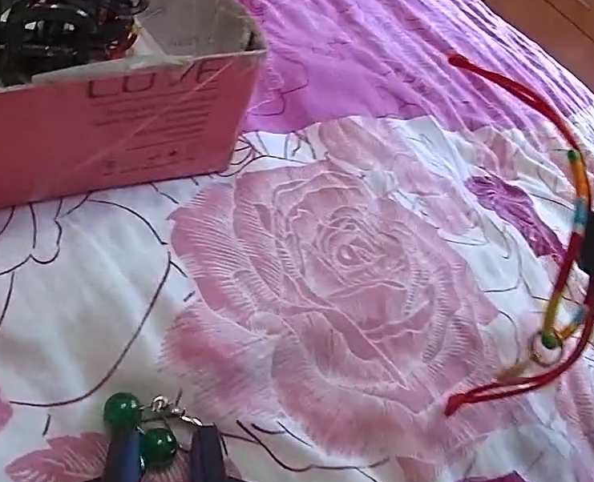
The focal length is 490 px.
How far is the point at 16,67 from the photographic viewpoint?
0.15 meters

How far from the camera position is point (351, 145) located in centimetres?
22.2

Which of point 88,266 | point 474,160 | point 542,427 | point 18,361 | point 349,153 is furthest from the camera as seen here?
point 474,160

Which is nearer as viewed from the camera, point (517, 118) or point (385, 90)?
point (385, 90)

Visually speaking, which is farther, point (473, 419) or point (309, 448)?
point (473, 419)

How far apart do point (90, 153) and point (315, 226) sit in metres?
0.08

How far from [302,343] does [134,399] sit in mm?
51

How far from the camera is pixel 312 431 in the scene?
4.81 inches

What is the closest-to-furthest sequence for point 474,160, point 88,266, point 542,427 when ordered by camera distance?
1. point 88,266
2. point 542,427
3. point 474,160

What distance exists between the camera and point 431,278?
0.18 meters

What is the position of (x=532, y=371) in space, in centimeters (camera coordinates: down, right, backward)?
(4.4, 9.4, -17.1)

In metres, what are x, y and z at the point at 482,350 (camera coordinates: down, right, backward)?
(0.036, 0.069, -0.167)

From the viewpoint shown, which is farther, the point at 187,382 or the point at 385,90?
the point at 385,90

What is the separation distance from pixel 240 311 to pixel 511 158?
279mm

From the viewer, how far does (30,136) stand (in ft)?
0.38

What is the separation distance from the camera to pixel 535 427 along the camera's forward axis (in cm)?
15.2

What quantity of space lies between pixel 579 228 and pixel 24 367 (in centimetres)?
14.8

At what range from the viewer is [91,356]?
0.371 feet

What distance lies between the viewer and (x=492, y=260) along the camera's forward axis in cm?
21.1

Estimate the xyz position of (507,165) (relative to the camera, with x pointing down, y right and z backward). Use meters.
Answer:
(-0.058, 0.153, -0.328)

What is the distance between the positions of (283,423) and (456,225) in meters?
0.14

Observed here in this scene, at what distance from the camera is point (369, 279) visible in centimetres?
16.7

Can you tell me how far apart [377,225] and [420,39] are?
0.31m
